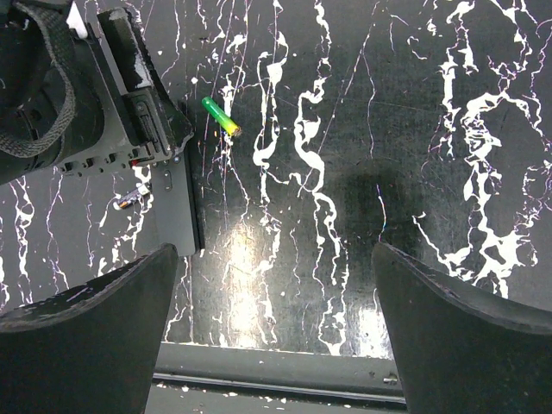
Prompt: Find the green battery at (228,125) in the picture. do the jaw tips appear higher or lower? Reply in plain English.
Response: The jaw tips are lower in the picture.

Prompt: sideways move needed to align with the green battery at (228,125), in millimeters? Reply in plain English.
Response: The left-right offset of the green battery at (228,125) with respect to the end effector is 43 mm left.

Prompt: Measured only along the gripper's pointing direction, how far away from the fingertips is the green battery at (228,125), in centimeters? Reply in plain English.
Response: Only counting the approach direction, the green battery at (228,125) is forward of the fingertip plane by 17.5 cm.

